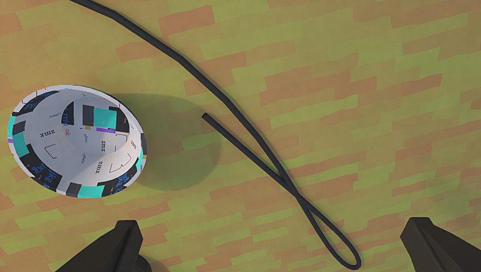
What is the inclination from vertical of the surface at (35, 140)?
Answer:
approx. 25 degrees
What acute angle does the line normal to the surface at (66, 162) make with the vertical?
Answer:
approx. 63 degrees
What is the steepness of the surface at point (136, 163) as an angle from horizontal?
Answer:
approx. 70 degrees
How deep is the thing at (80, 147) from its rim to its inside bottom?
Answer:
approx. 4 cm
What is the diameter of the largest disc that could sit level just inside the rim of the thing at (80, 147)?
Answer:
approx. 10 cm
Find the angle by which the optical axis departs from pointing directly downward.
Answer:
approx. 27 degrees
